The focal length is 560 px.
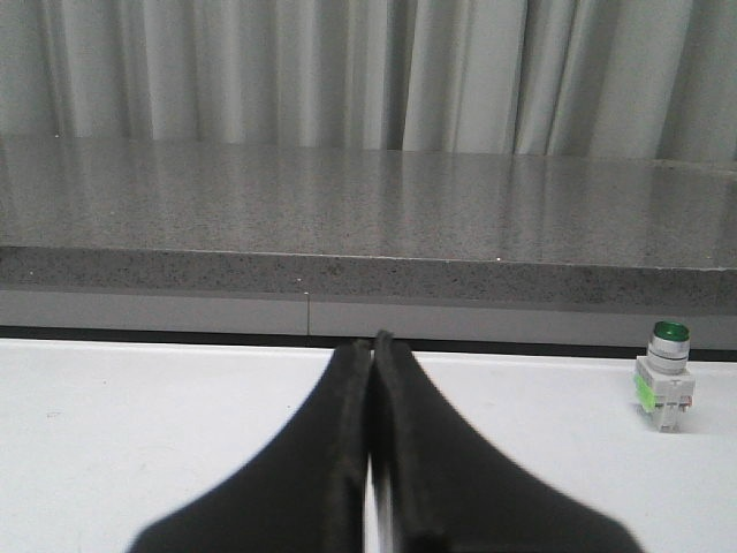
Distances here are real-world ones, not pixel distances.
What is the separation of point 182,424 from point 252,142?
780 millimetres

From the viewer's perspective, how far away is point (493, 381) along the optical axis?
500 millimetres

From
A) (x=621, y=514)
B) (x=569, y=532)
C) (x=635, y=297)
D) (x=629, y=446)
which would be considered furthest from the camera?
(x=635, y=297)

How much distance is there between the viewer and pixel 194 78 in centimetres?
110.1

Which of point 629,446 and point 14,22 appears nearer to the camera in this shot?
point 629,446

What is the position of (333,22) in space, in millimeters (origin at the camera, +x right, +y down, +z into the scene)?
(-68, -428, 1063)

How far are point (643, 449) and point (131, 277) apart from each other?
0.448 meters

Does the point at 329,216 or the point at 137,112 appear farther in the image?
the point at 137,112

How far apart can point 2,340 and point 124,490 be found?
0.893 feet

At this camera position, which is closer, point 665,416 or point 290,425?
point 290,425

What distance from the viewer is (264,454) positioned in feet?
0.254

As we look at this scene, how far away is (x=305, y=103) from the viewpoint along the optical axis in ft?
3.573

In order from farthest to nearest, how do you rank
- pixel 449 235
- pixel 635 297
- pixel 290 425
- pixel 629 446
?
pixel 449 235 → pixel 635 297 → pixel 629 446 → pixel 290 425

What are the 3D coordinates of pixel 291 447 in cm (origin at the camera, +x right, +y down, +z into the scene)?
(-1.1, 2.8, 7.9)

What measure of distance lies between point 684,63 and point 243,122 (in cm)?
85.6

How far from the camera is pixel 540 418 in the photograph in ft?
1.477

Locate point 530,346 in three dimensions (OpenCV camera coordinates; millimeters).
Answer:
(158, 94, 558)

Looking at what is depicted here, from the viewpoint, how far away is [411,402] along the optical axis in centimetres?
9.3

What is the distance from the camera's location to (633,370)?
526 millimetres

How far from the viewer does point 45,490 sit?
0.362 metres

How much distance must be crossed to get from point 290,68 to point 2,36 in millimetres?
533

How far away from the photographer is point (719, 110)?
1137 mm

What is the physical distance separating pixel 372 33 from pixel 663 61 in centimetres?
55.2
